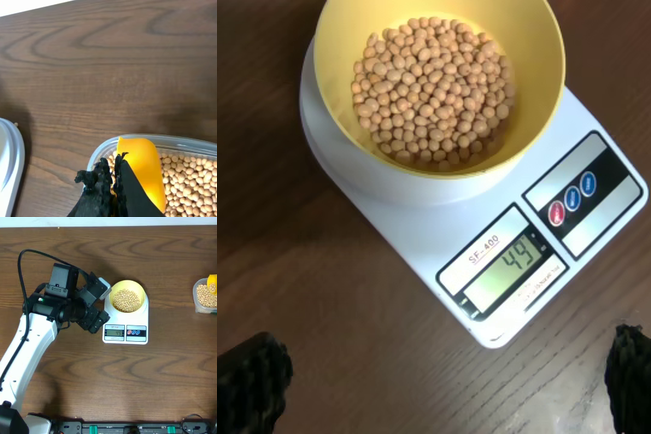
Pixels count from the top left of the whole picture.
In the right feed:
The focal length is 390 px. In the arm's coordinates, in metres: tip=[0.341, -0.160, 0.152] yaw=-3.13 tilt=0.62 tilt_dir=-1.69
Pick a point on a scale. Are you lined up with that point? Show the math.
Scale: at (580, 121)
Spot straight below the gripper: (425, 309)
Offset right in the picture ≈ 0.097 m
Offset up in the picture ≈ 0.121 m
Picture right, in the arm's axes = (cos(yaw), sin(yaw)) = (cos(-3.13), sin(-3.13)) = (-1.000, -0.012)
Picture up, in the arm's axes = (-sin(yaw), cos(yaw)) = (0.012, -1.000)
Move = offset right × picture right + offset up × picture up = 0.097 × (-1.000, -0.012) + 0.121 × (0.012, -1.000) = (-0.096, -0.122) m
Goal = tip + move = (0.341, -0.160) + (-0.096, -0.122) = (0.245, -0.282) m
Length of the move = √((-0.096)² + (-0.122)²) = 0.155 m
Lined up (within 0.02 m)? 0.155 ≥ 0.02, so no
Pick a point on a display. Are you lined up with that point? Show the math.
Display: at (513, 261)
Spot straight below the gripper: (425, 309)
Offset right in the picture ≈ 0.053 m
Offset up in the picture ≈ 0.031 m
Picture right, in the arm's axes = (cos(yaw), sin(yaw)) = (cos(-3.13), sin(-3.13)) = (-1.000, -0.012)
Picture up, in the arm's axes = (-sin(yaw), cos(yaw)) = (0.012, -1.000)
Move = offset right × picture right + offset up × picture up = 0.053 × (-1.000, -0.012) + 0.031 × (0.012, -1.000) = (-0.053, -0.032) m
Goal = tip + move = (0.341, -0.160) + (-0.053, -0.032) = (0.288, -0.192) m
Length of the move = √((-0.053)² + (-0.032)²) = 0.062 m
Lined up (within 0.02 m)? 0.062 ≥ 0.02, so no
